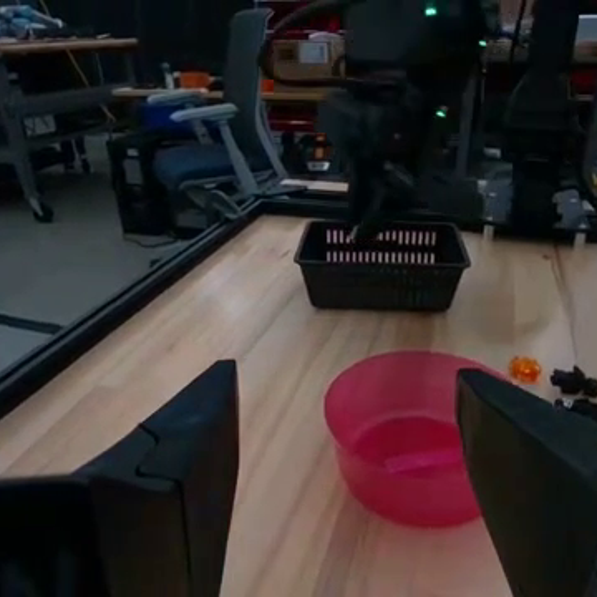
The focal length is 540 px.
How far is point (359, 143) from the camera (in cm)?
40.3
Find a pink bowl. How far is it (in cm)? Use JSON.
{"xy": [390, 395], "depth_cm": 36.4}
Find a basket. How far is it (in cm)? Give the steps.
Position in the image: (395, 274)
Endpoints: (299, 263), (466, 268)
Span in pixels = √((466 - 299)² + (268 - 263)²) = 167 px
Physical span ≈ 14.7 cm
Depth = focal length · physical span / span in pixels = 540 · 14.7 / 167 = 47.5 cm
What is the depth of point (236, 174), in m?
2.254
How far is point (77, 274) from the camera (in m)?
2.494
